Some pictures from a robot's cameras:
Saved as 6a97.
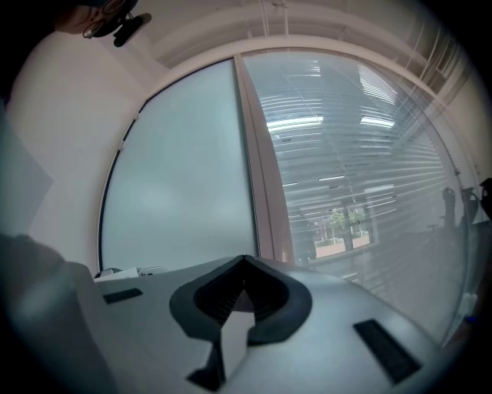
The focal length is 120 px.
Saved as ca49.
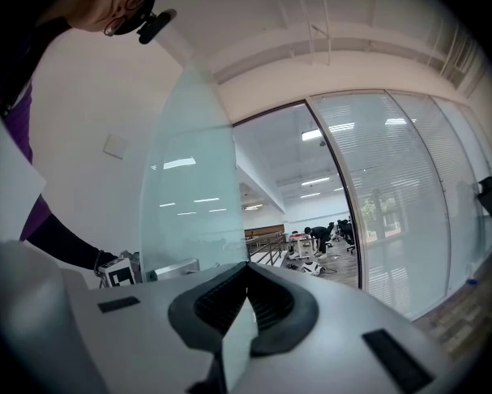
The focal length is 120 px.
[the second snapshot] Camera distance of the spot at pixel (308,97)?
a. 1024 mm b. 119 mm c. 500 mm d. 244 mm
a.
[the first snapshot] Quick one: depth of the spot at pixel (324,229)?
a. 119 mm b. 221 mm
b.
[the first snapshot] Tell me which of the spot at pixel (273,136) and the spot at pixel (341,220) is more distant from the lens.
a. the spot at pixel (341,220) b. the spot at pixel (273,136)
b.
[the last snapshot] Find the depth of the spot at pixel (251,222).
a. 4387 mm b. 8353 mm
a.
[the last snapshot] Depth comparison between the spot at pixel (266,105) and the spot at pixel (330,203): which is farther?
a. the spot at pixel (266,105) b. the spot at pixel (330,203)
b.
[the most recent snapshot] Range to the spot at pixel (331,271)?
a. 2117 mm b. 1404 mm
a.
